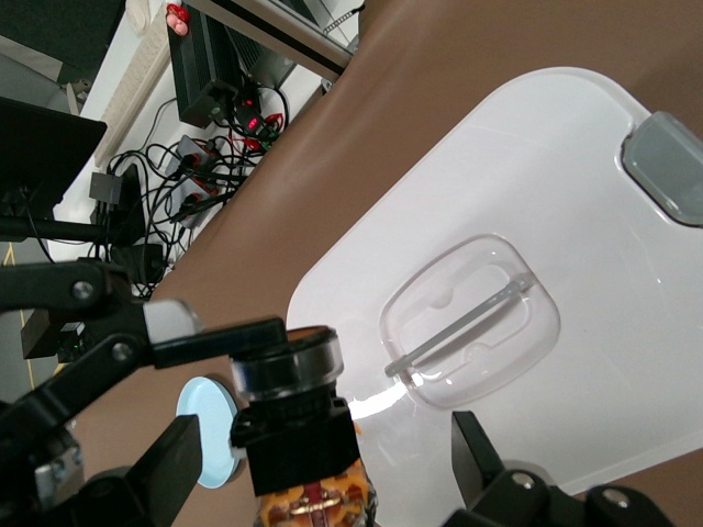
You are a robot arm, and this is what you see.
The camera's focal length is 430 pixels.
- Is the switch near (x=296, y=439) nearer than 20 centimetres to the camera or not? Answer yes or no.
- Yes
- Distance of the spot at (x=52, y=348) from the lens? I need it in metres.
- 1.062 metres
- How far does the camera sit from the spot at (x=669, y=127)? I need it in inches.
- 8.8 inches
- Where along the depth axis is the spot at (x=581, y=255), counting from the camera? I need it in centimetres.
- 25.0 centimetres
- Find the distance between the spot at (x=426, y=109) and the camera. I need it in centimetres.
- 48.7 centimetres
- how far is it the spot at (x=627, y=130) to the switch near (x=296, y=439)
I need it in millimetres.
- 239 millimetres
